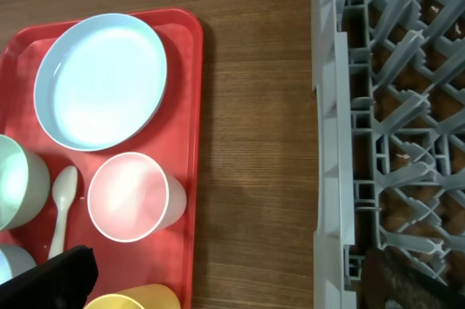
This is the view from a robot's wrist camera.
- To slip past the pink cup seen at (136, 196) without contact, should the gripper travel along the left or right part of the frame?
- right
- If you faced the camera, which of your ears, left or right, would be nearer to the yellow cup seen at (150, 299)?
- right
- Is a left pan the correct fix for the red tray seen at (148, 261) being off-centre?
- yes
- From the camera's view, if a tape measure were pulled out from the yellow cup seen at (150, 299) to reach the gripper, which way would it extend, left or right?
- right
